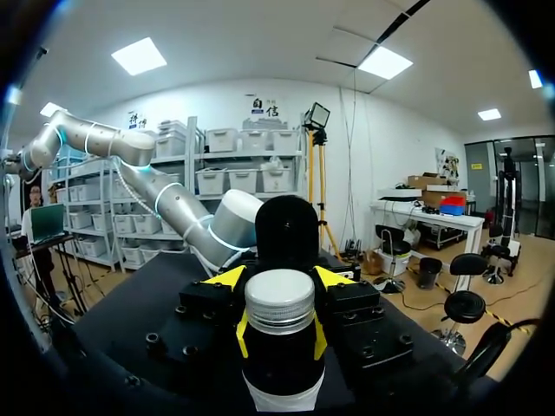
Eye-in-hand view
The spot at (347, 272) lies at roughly 7in from the camera.
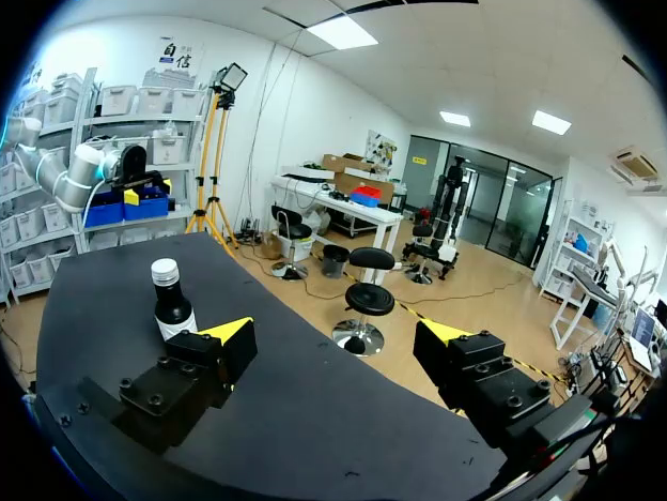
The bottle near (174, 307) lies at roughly 10in from the camera.
